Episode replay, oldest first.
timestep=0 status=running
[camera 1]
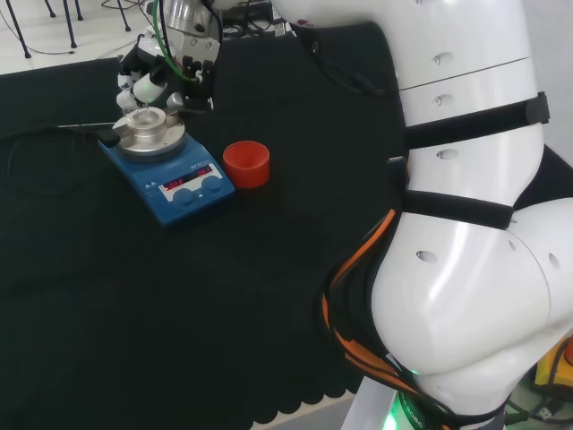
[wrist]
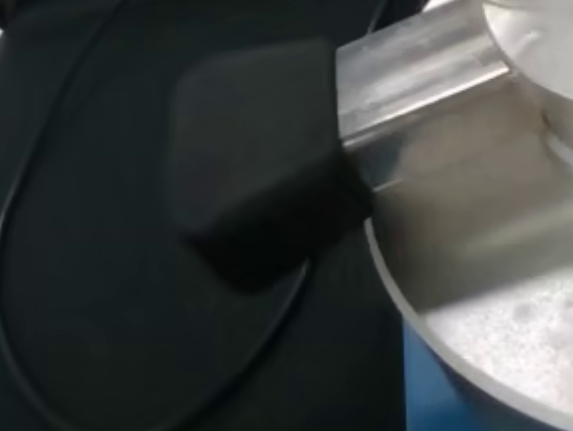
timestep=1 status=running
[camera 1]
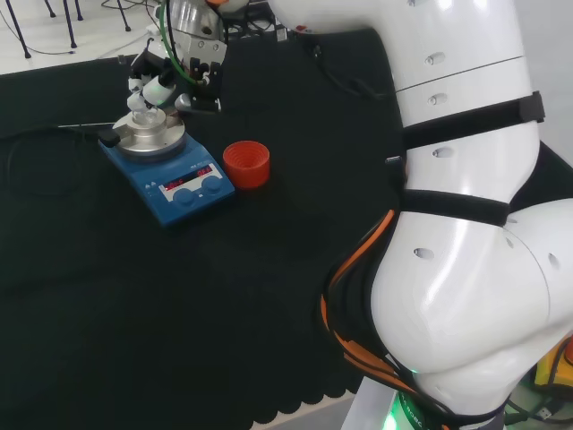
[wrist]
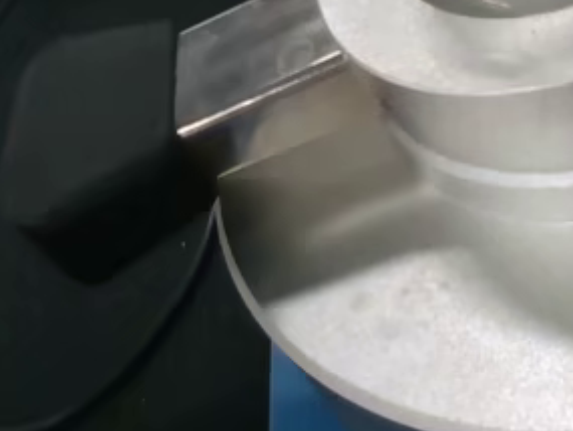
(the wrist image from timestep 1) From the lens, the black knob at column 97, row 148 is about 19.1 centimeters away.
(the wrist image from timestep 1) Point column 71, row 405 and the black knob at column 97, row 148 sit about 16.0 centimeters from each other.
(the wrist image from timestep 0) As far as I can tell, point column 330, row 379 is 32.1 centimeters from the camera.
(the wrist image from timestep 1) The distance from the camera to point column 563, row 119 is 15.4 centimeters.
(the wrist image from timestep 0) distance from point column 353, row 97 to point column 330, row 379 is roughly 13.8 centimeters
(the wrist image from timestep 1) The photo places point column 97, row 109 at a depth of 19.7 centimeters.
